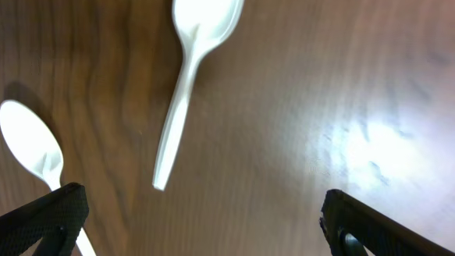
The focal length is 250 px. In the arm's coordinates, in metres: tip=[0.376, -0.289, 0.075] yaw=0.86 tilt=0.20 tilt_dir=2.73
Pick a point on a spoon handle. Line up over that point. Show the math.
Spoon handle: at (178, 108)
Spot straight below the gripper: (210, 135)
Error right in the picture ≈ -0.022 m
Error up in the picture ≈ 0.019 m
Picture right, in the arm's axes = (cos(yaw), sin(yaw)) = (cos(0.86), sin(0.86)) = (0.652, 0.758)
Picture up, in the arm's axes = (-sin(yaw), cos(yaw)) = (-0.758, 0.652)
Move = error right × picture right + error up × picture up = -0.022 × (0.652, 0.758) + 0.019 × (-0.758, 0.652) = (-0.029, -0.004) m
Goal = tip + move = (0.376, -0.289) + (-0.029, -0.004) = (0.347, -0.293) m
Distance to move = √((-0.029)² + (-0.004)²) = 0.029 m
Lined up to begin with (within 0.02 m)? 0.029 ≥ 0.02, so no
